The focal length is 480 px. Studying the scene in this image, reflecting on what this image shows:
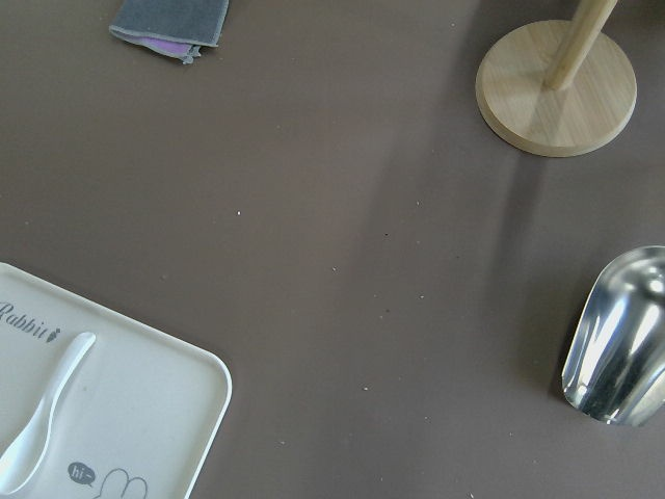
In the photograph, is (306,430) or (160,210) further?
(160,210)

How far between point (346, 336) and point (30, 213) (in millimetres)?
366

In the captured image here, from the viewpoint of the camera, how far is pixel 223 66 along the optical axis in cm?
53.8

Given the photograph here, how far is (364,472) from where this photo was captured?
40.2cm

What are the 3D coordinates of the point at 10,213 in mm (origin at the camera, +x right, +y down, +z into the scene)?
(-349, -37, 518)

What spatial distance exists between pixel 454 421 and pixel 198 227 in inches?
11.88

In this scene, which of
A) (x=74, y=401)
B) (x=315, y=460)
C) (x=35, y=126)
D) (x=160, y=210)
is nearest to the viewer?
(x=315, y=460)

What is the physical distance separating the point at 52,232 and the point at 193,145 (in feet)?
0.571

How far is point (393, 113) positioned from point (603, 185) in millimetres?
211

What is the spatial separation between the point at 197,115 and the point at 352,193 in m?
0.196

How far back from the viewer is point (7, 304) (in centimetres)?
48.4

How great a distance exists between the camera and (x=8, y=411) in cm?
45.3

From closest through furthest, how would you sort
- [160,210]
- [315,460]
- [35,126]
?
[315,460] → [160,210] → [35,126]

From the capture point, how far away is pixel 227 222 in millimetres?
483

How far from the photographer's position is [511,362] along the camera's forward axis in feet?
1.351

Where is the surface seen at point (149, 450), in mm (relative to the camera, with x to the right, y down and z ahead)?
(-164, 180, 427)

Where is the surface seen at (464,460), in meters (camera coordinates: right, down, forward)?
(0.108, 0.174, 0.395)

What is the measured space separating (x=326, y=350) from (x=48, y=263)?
30.4 centimetres

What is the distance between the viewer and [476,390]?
1.342 ft

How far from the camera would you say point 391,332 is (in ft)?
1.417

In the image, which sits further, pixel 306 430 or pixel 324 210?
pixel 324 210

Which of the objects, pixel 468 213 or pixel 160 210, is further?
pixel 160 210

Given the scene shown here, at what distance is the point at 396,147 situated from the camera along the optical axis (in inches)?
19.01
